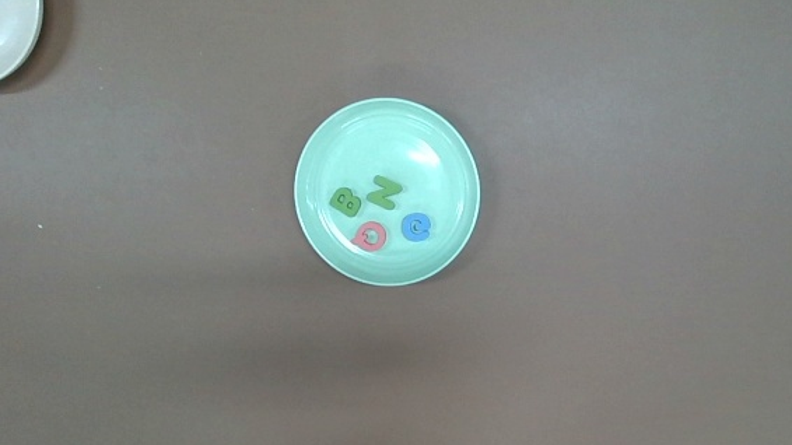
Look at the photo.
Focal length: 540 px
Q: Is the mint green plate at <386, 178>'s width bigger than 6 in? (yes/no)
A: Yes
